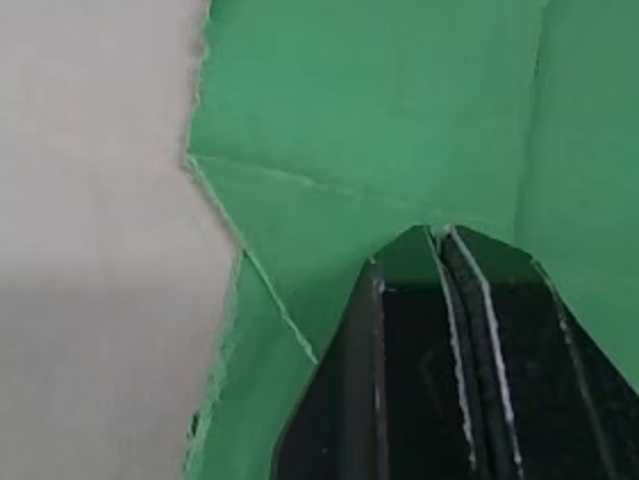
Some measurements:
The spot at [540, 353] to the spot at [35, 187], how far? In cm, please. Best guess: 6.7 cm.
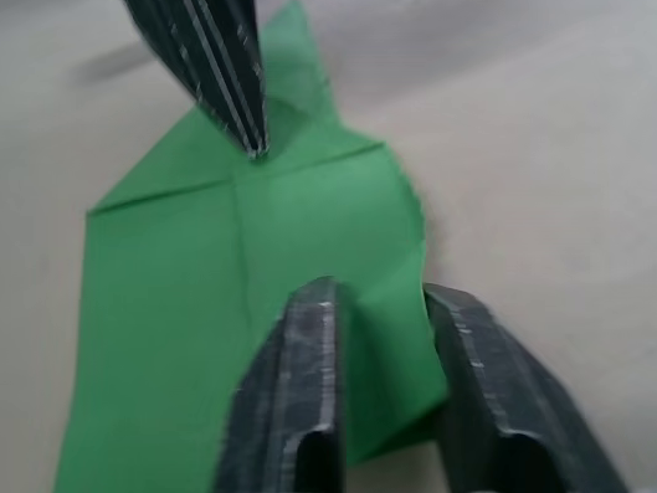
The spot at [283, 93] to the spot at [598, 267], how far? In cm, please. Best guess: 9.6 cm.
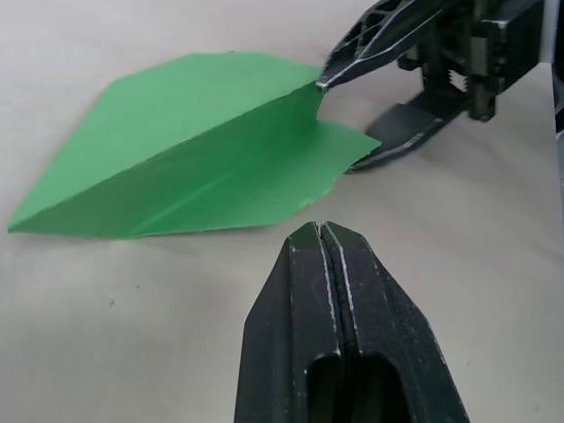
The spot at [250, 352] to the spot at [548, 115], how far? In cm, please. Best guess: 30.3 cm.
